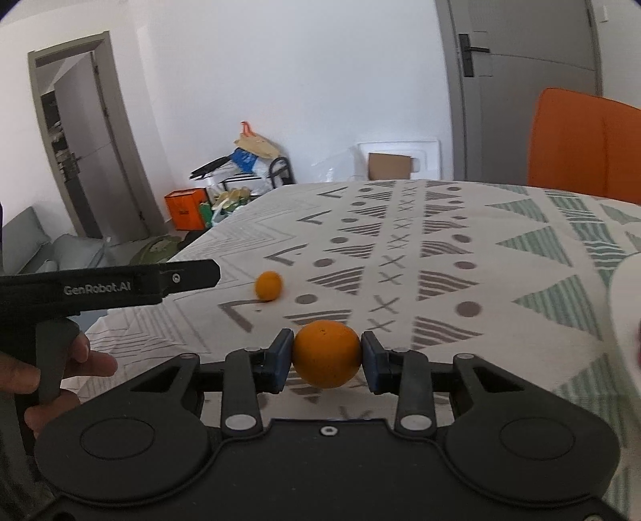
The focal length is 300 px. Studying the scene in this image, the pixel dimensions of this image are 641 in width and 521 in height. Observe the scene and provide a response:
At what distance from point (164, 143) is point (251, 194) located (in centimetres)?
113.9

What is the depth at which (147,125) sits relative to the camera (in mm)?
2002

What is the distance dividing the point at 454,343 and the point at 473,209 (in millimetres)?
202

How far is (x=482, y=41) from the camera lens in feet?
3.33

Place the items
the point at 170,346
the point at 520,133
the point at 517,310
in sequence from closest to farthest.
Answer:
the point at 517,310 → the point at 170,346 → the point at 520,133

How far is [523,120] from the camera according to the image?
45.60 inches

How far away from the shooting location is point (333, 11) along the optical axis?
118.8 cm

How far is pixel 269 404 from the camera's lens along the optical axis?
0.17m

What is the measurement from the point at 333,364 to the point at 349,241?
20.7 centimetres

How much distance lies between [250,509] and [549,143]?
2.254 feet

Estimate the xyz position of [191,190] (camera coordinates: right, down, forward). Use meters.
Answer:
(-1.128, -0.602, 2.203)

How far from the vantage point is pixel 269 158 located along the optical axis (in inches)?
67.52

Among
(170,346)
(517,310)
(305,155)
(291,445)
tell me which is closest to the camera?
(291,445)

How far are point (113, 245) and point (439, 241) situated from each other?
10.908 ft

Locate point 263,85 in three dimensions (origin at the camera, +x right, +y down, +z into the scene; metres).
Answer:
(-0.415, -1.121, 1.599)

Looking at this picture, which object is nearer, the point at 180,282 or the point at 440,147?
the point at 180,282

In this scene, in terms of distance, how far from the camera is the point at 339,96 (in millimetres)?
1496

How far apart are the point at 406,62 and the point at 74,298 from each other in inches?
64.81

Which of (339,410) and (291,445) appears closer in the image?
(291,445)

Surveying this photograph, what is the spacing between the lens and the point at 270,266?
0.972 feet

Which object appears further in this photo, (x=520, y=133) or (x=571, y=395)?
(x=520, y=133)

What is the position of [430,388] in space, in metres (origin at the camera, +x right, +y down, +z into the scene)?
(0.026, 0.032, 0.071)

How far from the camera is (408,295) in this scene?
0.23 m
